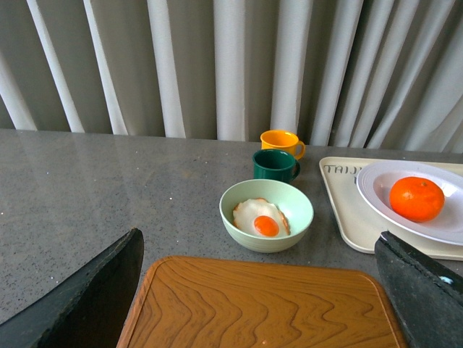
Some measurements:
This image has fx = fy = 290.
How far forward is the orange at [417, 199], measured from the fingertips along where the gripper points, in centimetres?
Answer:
27.1 cm more.
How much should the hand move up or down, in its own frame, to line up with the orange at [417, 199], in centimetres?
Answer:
It's 16.8 cm down.
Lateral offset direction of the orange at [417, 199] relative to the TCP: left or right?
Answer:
I'm going with right.
